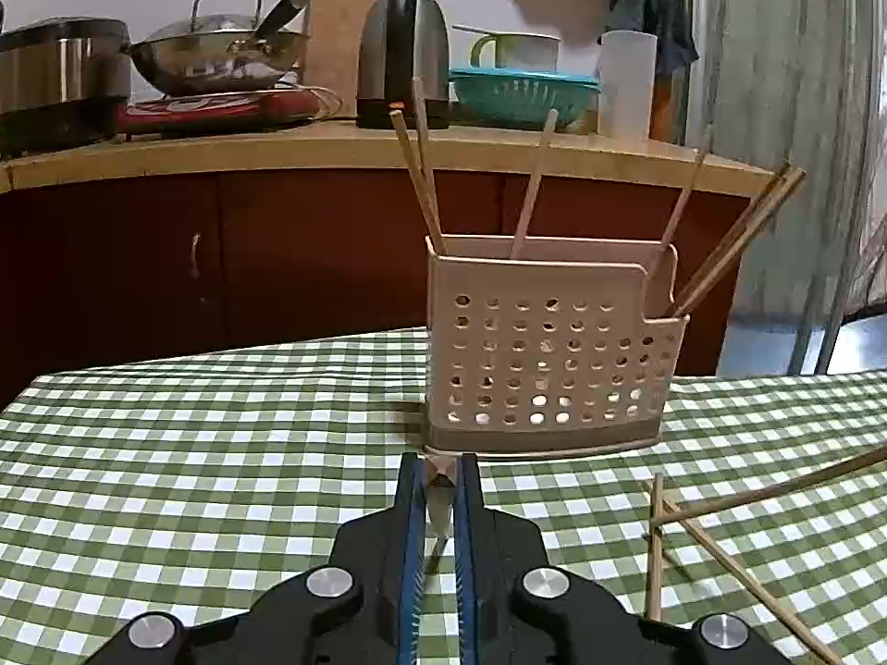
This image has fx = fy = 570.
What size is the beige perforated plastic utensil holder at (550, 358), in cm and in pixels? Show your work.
True size ≈ 15.5 cm
Edges: (555, 454), (558, 238)
Apparent size = sqrt((558 - 555)^2 + (454 - 238)^2) = 216 px
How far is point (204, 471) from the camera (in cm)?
36.2
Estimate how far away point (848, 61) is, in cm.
124.5
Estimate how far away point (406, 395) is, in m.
0.471
